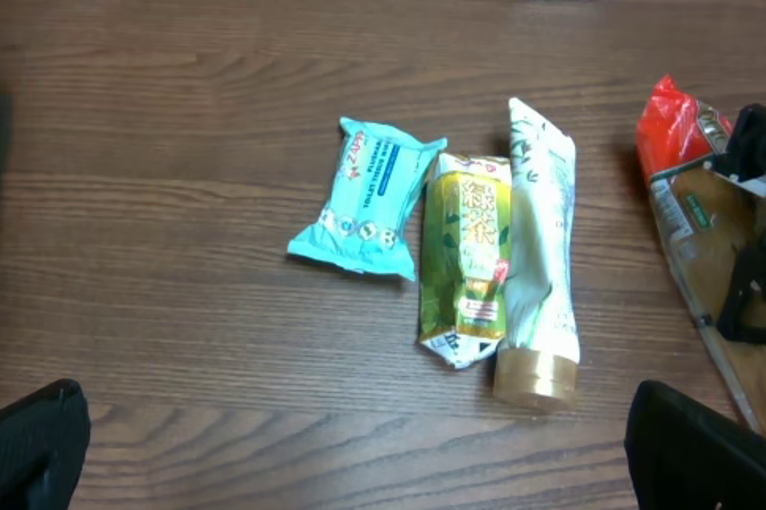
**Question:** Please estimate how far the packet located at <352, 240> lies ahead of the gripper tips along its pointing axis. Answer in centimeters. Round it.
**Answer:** 23

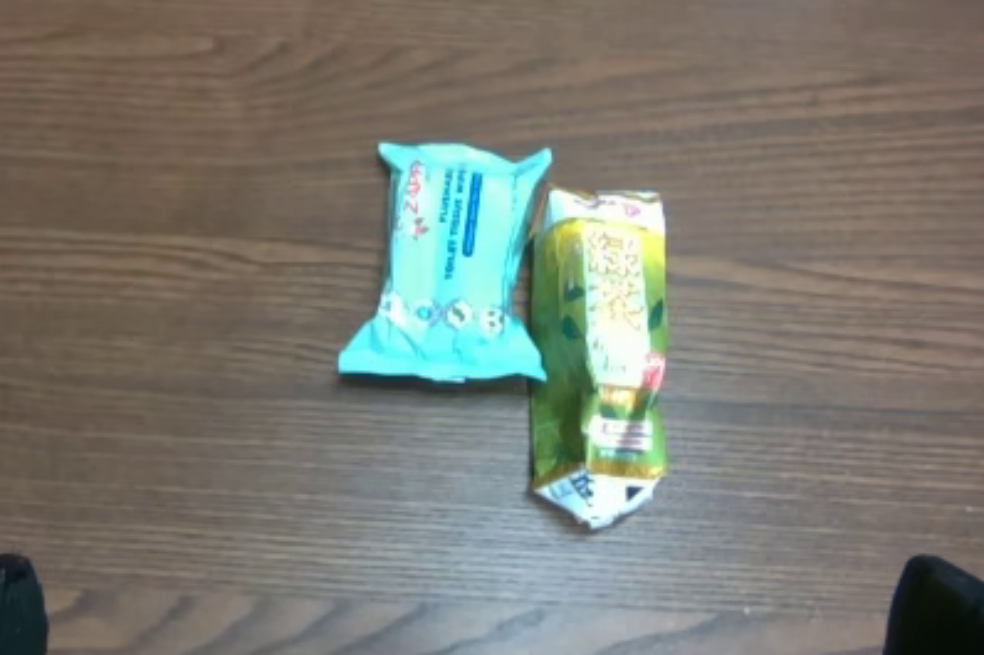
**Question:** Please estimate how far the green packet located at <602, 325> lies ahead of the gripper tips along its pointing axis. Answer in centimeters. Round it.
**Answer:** 22

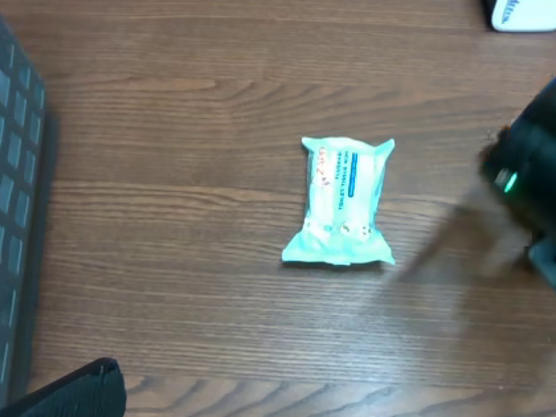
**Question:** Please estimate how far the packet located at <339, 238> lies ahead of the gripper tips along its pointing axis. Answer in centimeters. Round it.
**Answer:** 23

